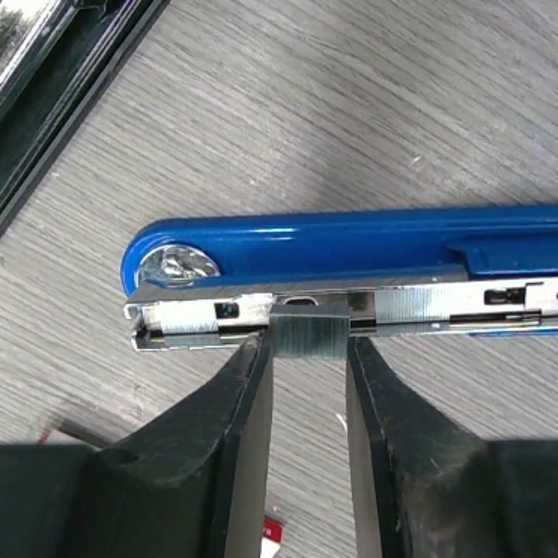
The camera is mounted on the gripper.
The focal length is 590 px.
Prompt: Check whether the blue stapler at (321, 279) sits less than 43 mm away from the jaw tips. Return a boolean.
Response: true

